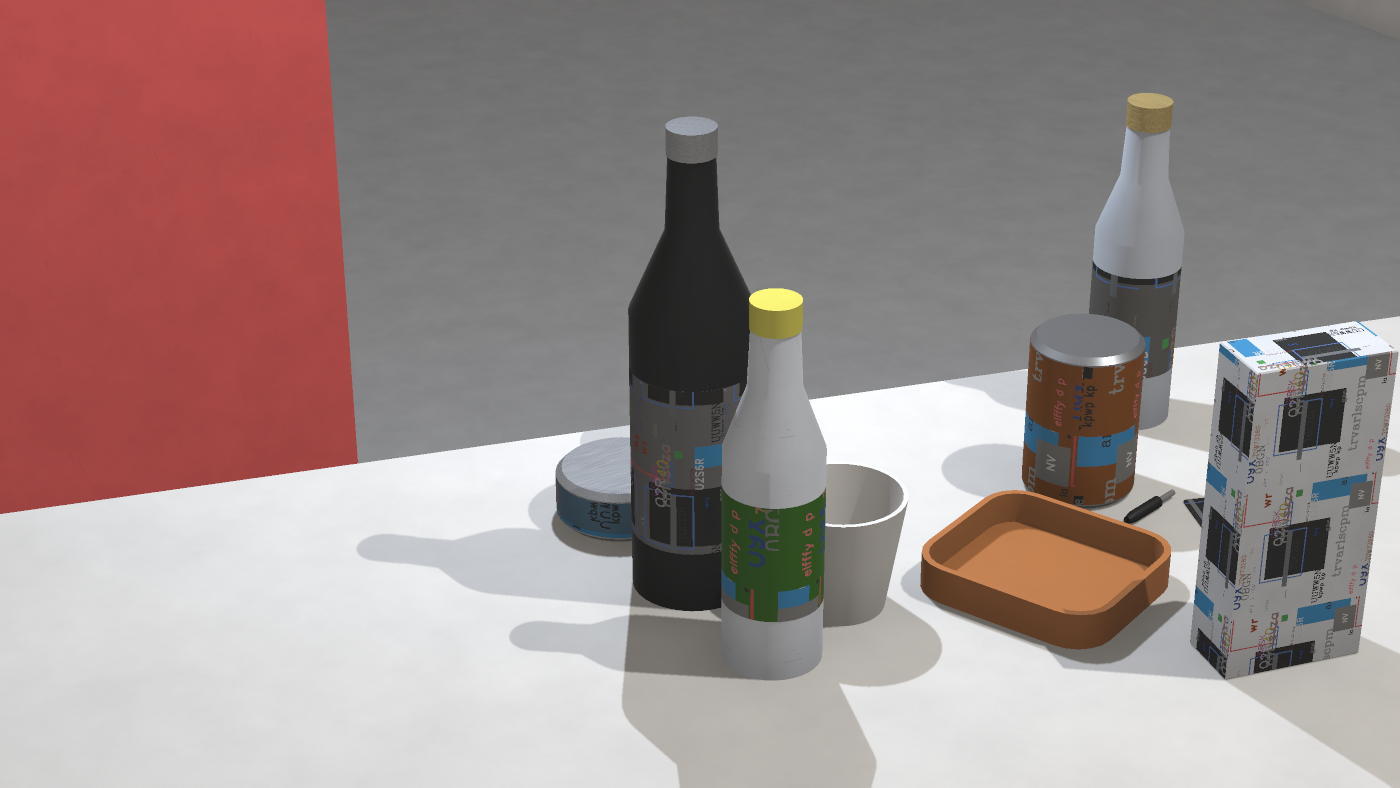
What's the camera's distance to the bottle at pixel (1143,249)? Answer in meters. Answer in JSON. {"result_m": 1.71}
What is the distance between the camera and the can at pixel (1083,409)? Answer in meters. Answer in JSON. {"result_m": 1.64}
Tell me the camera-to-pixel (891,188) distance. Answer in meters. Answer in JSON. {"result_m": 4.12}
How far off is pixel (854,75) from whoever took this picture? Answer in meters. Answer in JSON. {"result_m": 4.60}
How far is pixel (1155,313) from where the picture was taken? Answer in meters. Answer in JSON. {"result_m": 1.73}
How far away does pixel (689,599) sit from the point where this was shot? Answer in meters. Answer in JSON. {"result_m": 1.56}
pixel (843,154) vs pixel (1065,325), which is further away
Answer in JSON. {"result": "pixel (843,154)"}
